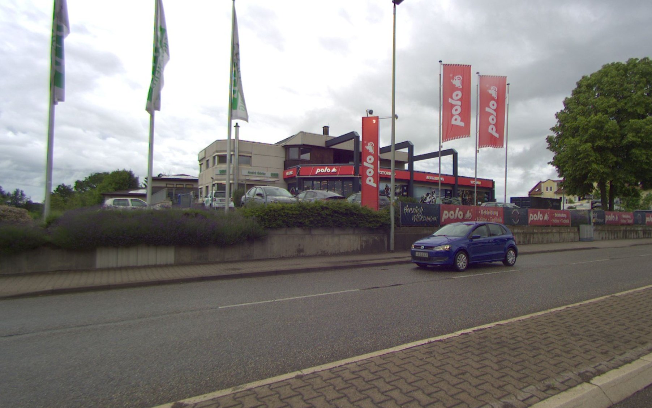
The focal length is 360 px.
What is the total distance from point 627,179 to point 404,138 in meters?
22.4

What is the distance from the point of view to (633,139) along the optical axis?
3367 cm

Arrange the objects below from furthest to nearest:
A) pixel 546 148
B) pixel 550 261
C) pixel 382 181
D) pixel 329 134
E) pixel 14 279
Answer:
1. pixel 546 148
2. pixel 329 134
3. pixel 382 181
4. pixel 550 261
5. pixel 14 279

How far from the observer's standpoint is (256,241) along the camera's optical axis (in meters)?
12.1

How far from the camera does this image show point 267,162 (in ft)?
125

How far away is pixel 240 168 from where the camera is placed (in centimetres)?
3644

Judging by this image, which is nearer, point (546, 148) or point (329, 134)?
point (329, 134)

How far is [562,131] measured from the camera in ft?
130

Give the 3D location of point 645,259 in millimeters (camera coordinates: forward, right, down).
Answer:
(12430, 11348, 1905)

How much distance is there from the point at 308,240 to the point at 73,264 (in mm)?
7072

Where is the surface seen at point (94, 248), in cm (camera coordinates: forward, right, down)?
(978, -631, 116)

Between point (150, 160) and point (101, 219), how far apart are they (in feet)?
7.98

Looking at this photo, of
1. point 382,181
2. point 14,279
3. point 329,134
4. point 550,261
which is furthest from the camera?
point 329,134

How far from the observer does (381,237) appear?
15.0 metres

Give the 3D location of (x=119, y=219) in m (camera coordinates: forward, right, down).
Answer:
(10.06, -5.78, 0.43)

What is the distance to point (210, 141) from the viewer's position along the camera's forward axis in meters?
38.3

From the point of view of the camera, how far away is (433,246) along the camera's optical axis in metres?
11.1

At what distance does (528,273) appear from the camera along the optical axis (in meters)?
9.18

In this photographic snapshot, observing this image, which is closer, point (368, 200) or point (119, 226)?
point (119, 226)

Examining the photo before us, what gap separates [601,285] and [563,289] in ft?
3.63

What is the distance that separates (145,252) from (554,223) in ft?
76.8

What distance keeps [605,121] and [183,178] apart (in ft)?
223

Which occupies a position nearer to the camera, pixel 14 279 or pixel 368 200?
pixel 14 279
